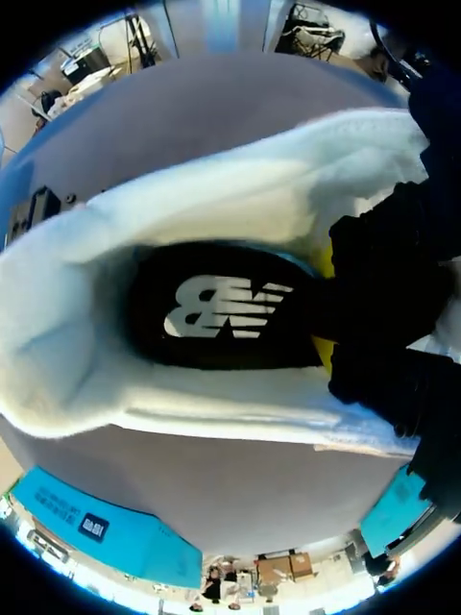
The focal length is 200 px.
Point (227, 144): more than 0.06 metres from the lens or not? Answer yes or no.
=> Yes.
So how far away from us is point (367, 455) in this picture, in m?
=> 0.156 metres.
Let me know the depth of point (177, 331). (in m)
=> 0.090 metres.
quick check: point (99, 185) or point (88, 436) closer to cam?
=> Point (99, 185).
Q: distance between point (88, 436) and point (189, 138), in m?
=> 0.307 metres.
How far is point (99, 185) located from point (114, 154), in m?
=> 0.034 metres.
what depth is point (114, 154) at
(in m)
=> 0.115 metres.
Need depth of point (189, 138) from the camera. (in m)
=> 0.115 metres.
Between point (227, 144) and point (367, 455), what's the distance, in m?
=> 0.345 metres.
